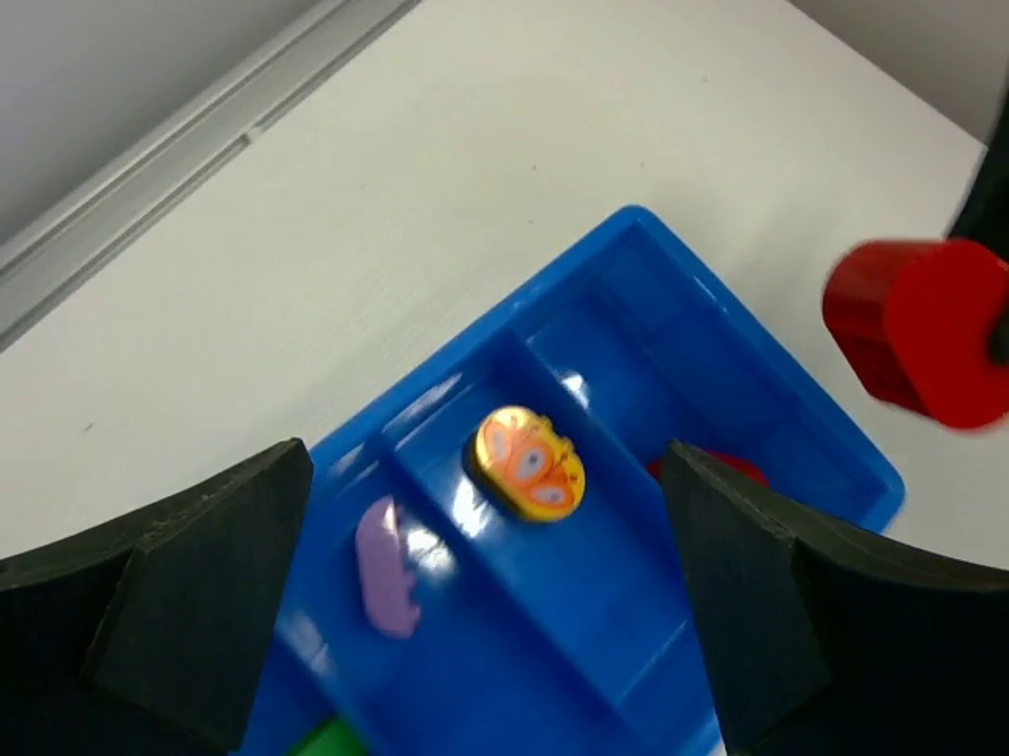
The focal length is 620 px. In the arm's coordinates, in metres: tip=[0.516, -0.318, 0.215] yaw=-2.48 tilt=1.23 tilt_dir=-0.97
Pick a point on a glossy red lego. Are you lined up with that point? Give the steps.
Glossy red lego: pixel (912, 307)
Where the gripper would land if lowered vertically: (439, 537)
Offset right in the picture ≈ 0.123 m
Offset up in the picture ≈ 0.045 m
Picture right, in the arm's axes = (cos(yaw), sin(yaw)) = (cos(-2.48), sin(-2.48)) = (-0.789, -0.614)
Picture up, in the arm's axes = (-sin(yaw), cos(yaw)) = (0.614, -0.789)
Move = offset right · picture right + offset up · picture up = 0.123 · (-0.789, -0.614) + 0.045 · (0.614, -0.789) = (-0.069, -0.111) m
New position = tip + move = (0.516, -0.318) + (-0.069, -0.111) = (0.447, -0.429) m
Distance to move = √((-0.069)² + (-0.111)²) = 0.131 m
Lined up (within 0.02 m)? 0.131 ≥ 0.02, so no
